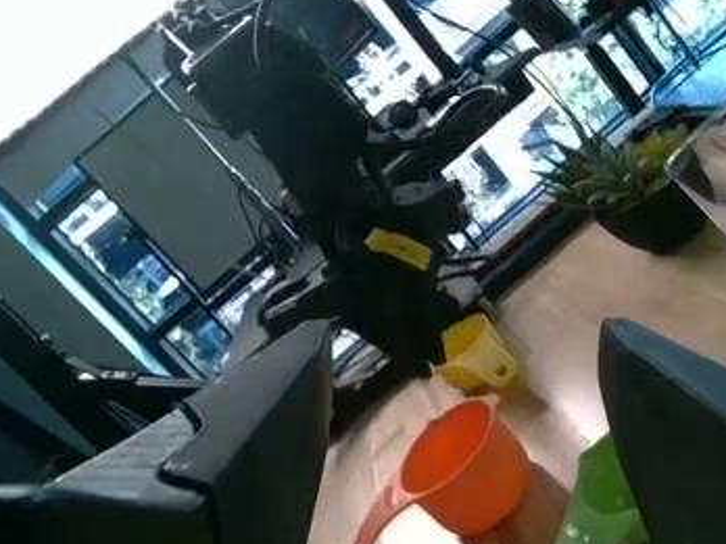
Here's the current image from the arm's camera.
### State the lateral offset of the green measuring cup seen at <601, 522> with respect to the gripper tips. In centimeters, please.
Right: 9 centimeters.

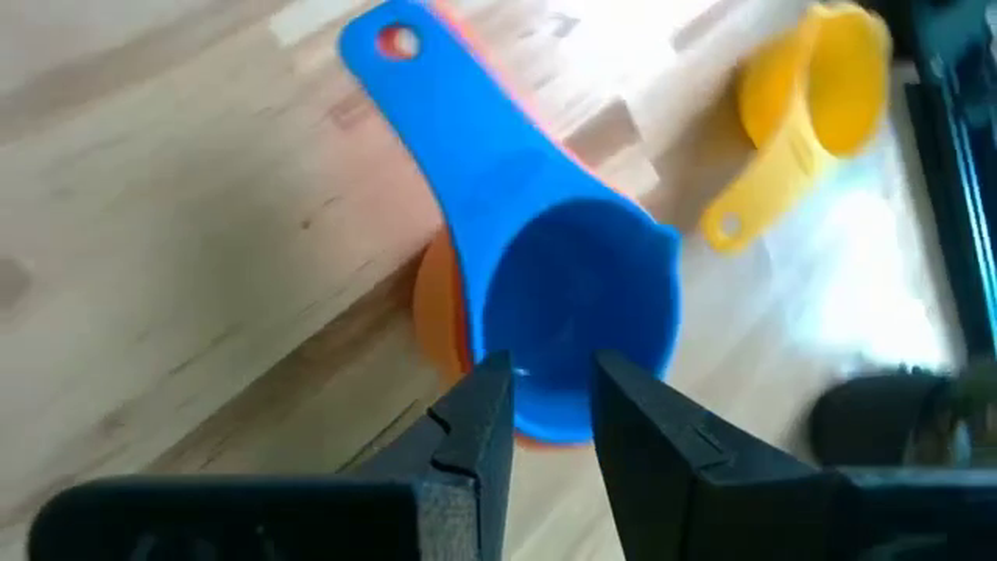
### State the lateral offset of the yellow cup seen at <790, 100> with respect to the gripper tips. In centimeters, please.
Right: 11 centimeters.

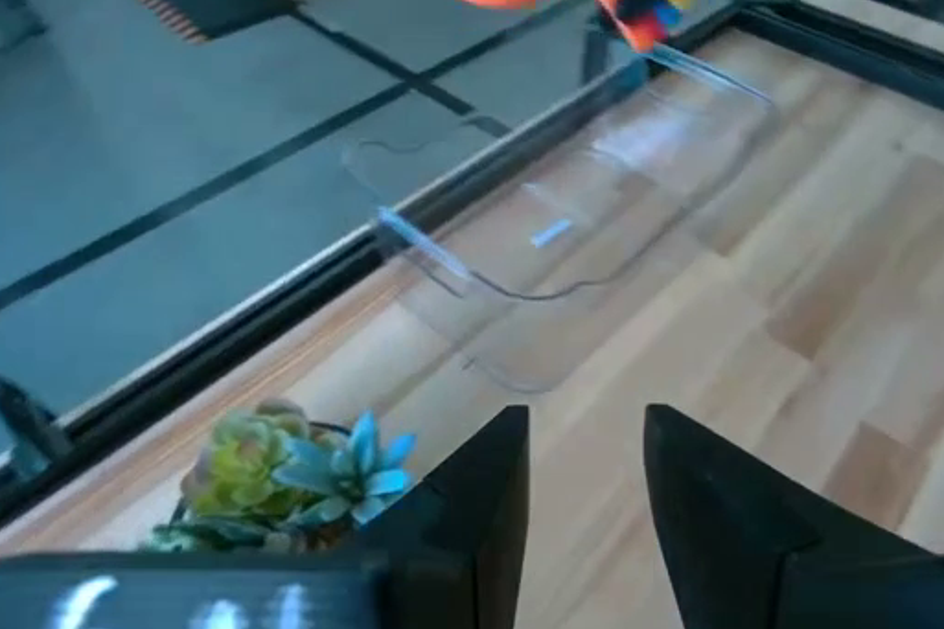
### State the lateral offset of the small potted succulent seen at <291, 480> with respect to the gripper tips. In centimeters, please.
Left: 11 centimeters.

